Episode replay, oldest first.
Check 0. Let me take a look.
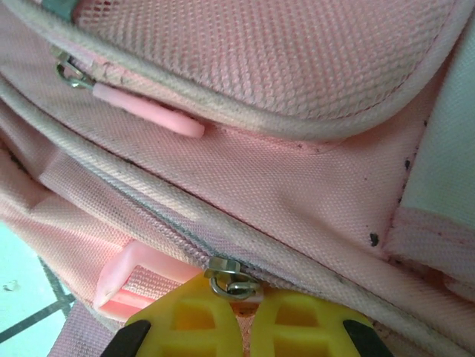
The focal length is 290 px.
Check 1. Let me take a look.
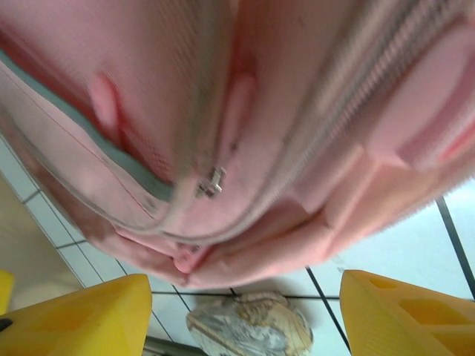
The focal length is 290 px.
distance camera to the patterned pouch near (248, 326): 10 inches
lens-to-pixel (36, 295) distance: 22 inches
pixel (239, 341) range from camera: 10 inches
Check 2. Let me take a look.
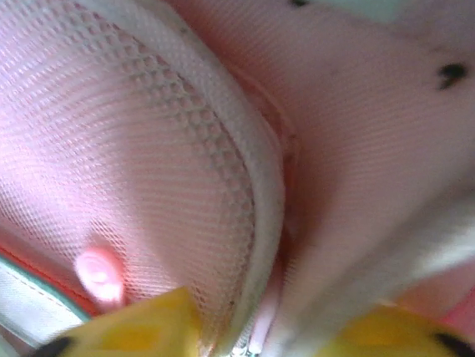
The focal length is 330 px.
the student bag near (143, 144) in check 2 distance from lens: 3 inches
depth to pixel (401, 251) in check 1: 7 inches
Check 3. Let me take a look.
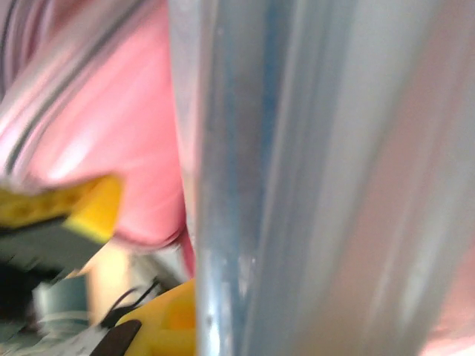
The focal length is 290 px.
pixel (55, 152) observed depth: 6 inches
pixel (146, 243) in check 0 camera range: 3 inches
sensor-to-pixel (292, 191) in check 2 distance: 4 inches
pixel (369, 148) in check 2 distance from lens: 3 inches
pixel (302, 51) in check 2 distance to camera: 3 inches
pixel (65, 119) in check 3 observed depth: 6 inches
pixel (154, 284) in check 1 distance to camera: 15 inches
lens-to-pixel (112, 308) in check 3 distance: 20 inches
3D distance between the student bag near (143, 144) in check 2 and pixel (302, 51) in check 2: 2 inches
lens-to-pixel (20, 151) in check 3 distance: 6 inches
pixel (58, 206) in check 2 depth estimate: 4 inches
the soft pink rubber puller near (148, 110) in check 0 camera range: 3 inches
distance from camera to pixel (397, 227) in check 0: 3 inches
